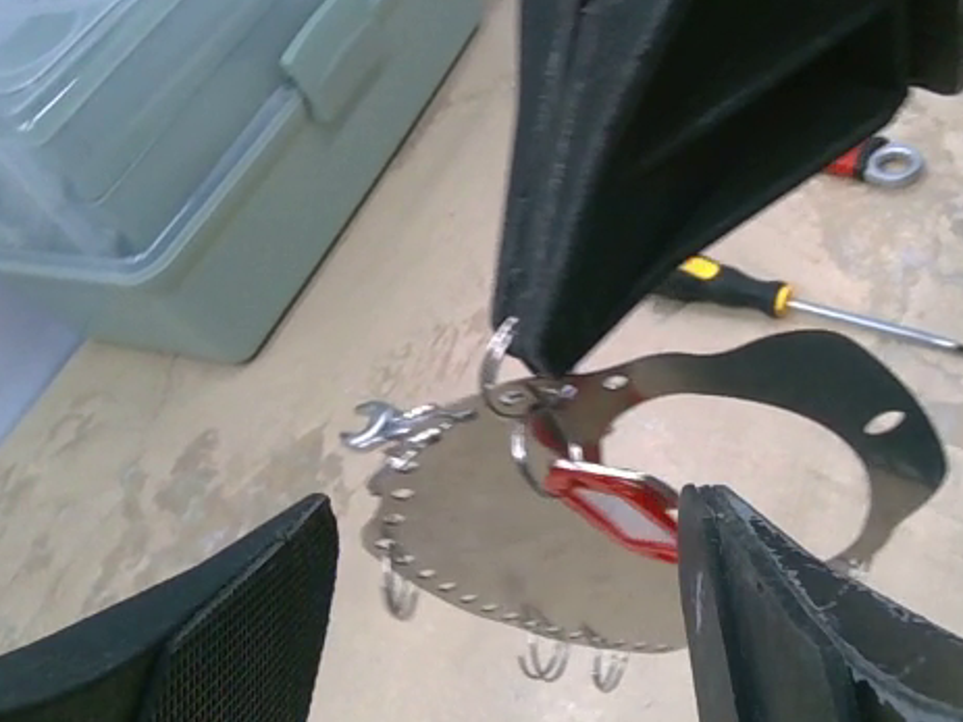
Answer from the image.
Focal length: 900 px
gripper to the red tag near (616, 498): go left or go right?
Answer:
right
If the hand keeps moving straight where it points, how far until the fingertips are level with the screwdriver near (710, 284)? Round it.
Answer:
~11 in
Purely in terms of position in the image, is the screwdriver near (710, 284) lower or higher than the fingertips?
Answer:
higher
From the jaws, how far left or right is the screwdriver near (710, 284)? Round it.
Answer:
right by 3 in
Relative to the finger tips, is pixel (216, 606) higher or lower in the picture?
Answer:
lower
